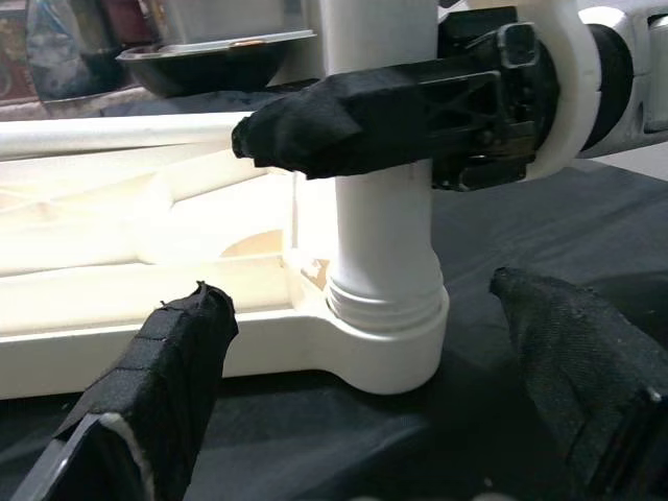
Is it the socket at column 387, row 333 or the spot at pixel column 267, row 38 that's closer to the camera? Answer in JSON.
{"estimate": "socket at column 387, row 333"}
Is it the spot at pixel column 468, row 382 or the spot at pixel column 484, row 88 that's closer to the camera? Answer in JSON.
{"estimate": "spot at pixel column 484, row 88"}
Is it the spot at pixel column 620, row 257 or the spot at pixel column 459, row 34 that's closer to the camera? Answer in JSON.
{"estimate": "spot at pixel column 459, row 34"}
